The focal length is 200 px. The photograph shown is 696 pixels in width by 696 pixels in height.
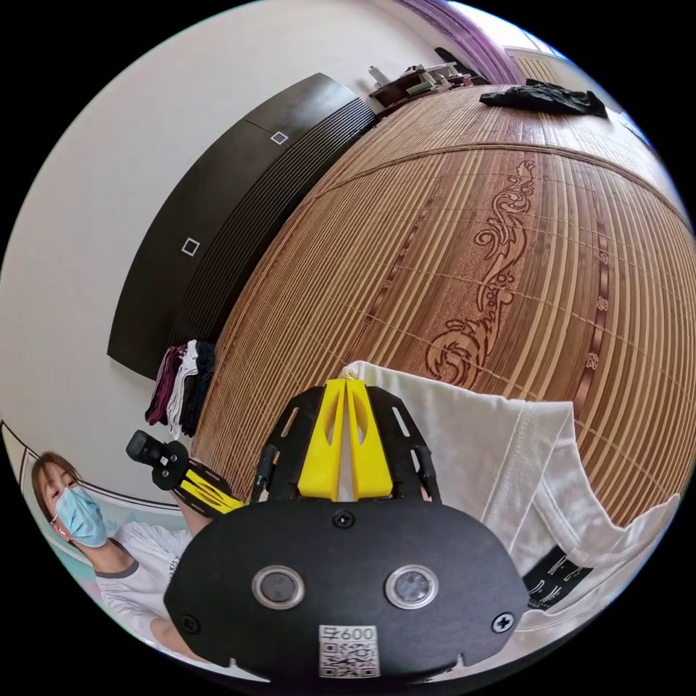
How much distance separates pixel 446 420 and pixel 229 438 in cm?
51.7

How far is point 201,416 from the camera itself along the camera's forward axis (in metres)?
0.731

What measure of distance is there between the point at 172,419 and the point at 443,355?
1047 millimetres

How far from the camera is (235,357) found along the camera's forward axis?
591 mm

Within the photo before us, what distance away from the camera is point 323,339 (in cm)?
31.0

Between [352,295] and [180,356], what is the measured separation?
850 mm

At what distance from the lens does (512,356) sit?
5.08 inches

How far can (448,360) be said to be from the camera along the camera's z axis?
0.169 m

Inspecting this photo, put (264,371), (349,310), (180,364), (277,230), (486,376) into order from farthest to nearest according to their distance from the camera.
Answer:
(277,230) > (180,364) > (264,371) > (349,310) > (486,376)

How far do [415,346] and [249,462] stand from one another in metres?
0.386

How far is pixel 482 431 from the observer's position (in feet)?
0.390

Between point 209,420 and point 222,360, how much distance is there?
235 millimetres

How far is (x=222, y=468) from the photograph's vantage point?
444 millimetres

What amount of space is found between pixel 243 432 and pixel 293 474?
418 millimetres

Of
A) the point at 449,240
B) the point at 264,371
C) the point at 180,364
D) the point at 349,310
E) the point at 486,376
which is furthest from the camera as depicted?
the point at 180,364

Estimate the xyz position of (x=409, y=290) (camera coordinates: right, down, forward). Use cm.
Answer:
(7.6, -7.7, 22.3)

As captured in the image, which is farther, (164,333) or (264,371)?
(164,333)

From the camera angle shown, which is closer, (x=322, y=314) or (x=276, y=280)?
(x=322, y=314)

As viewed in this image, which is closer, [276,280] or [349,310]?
[349,310]

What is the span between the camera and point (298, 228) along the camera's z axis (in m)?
0.607

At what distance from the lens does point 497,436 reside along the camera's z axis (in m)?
0.109

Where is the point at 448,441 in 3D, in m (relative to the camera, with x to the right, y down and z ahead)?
(0.081, 0.067, 0.138)

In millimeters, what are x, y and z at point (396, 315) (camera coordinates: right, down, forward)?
(60, -47, 227)
